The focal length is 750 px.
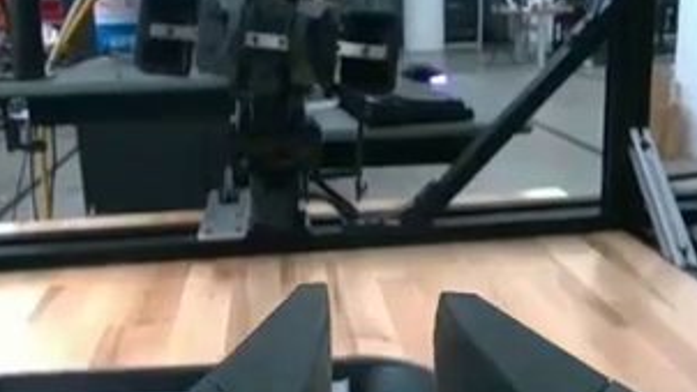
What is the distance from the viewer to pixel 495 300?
2.032 ft

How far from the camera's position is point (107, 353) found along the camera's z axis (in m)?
0.55

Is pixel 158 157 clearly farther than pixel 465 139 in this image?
Yes

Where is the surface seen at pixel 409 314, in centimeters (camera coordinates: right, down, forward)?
(4.8, 9.4, 59.5)

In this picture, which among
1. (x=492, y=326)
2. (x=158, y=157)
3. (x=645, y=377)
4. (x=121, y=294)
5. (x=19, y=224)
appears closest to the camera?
(x=492, y=326)

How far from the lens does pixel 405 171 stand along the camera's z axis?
3.227 feet

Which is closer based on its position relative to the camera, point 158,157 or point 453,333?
point 453,333

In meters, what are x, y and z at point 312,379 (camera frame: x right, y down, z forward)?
(-0.004, 0.019, 0.079)

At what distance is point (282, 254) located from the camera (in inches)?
29.00

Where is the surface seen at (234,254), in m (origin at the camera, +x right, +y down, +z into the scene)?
(-0.113, 0.058, 0.736)

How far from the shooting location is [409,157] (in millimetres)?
1004

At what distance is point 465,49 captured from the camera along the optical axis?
14.815 feet

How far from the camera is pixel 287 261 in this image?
28.15 inches

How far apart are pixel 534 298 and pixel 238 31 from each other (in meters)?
0.32

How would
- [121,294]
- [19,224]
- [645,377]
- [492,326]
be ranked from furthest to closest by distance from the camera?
[19,224], [121,294], [645,377], [492,326]

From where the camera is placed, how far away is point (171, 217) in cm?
81.1

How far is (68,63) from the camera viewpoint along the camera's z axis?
3.890 feet

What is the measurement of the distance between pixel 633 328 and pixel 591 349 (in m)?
0.05

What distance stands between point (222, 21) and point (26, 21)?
0.58 meters

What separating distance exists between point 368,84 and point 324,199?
0.751 ft

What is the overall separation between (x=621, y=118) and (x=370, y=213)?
0.27 metres

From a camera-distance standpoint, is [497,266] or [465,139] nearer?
[497,266]

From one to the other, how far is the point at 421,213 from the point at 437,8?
3.88 meters
